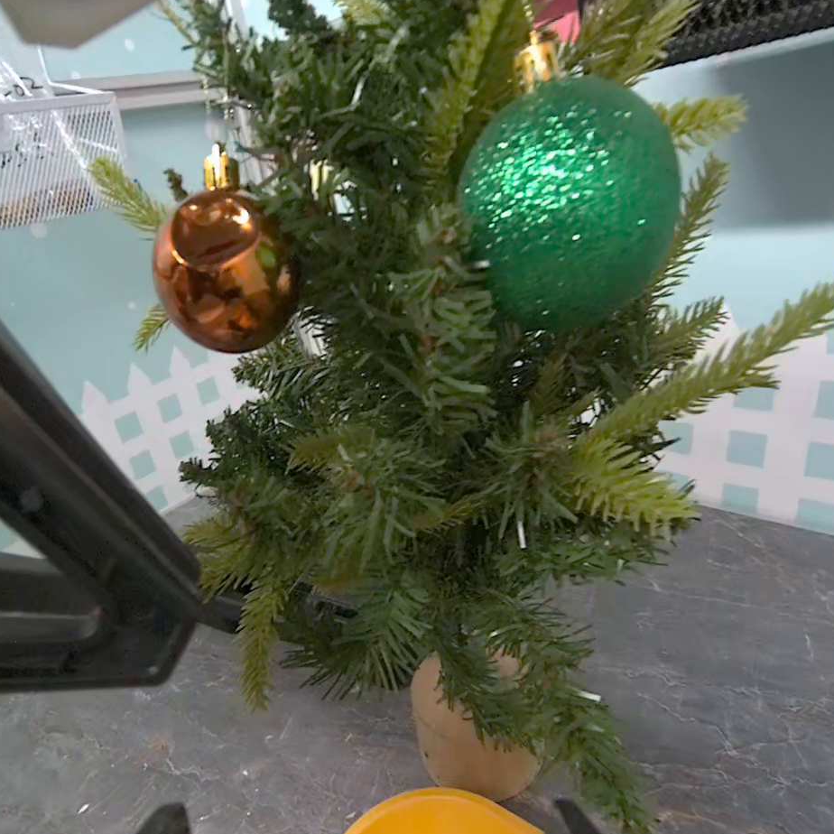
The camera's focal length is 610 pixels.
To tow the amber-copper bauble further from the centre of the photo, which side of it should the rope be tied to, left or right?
left
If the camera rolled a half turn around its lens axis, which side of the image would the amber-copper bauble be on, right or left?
right
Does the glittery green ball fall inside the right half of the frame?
yes
